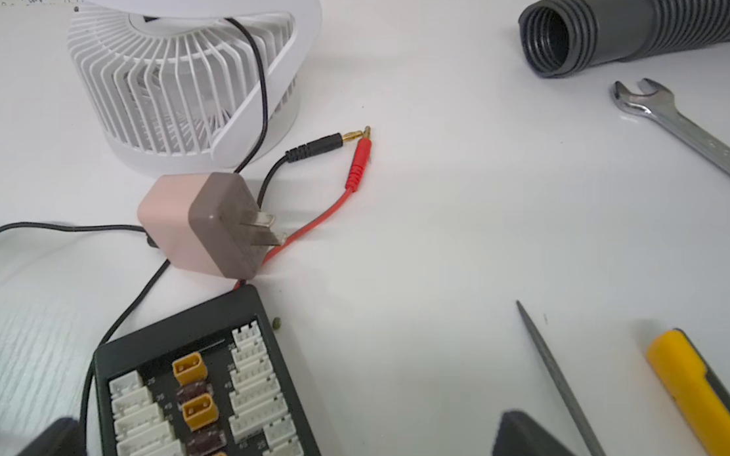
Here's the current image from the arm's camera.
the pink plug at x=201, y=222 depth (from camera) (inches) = 6
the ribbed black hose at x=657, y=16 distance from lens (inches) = 12
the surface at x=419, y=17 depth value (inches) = 15
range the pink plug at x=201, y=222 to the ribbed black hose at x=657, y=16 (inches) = 12
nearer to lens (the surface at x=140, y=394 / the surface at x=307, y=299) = surface at x=140, y=394
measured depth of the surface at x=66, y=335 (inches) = 7
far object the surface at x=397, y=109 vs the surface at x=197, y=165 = surface at x=397, y=109
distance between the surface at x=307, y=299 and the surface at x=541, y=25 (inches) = 10
